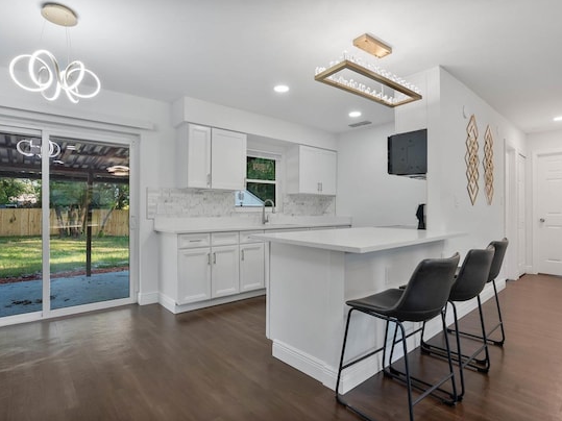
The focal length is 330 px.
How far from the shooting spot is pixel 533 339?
111 inches

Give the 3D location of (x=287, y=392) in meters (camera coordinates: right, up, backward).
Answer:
(0.04, -1.12, -2.01)

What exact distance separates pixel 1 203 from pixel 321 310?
3228mm

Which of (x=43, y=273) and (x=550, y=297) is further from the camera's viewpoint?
(x=550, y=297)

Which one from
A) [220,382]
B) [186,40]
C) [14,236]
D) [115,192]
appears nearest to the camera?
[220,382]

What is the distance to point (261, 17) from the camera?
88.3 inches

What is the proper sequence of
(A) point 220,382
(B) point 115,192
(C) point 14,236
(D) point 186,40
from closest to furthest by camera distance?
(A) point 220,382, (D) point 186,40, (C) point 14,236, (B) point 115,192

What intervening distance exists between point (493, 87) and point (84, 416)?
4527 millimetres

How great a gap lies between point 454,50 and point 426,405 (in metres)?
2.67

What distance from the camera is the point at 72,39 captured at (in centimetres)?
252

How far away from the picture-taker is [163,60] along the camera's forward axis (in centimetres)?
290

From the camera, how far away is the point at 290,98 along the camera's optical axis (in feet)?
12.8

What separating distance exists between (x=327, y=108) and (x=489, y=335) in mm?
3062

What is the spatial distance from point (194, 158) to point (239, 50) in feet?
5.17

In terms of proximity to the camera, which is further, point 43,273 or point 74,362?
point 43,273

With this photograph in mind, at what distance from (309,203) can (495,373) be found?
384 centimetres

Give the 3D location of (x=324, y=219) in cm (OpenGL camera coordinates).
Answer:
(75, -15, -564)

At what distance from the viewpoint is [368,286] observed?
225 cm

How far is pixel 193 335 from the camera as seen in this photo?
292 centimetres

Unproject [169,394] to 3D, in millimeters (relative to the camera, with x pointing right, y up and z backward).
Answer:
(-681, -1122, -1995)

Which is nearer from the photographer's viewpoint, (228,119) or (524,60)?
(524,60)

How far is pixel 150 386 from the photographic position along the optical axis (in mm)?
2085

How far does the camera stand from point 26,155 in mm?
3292
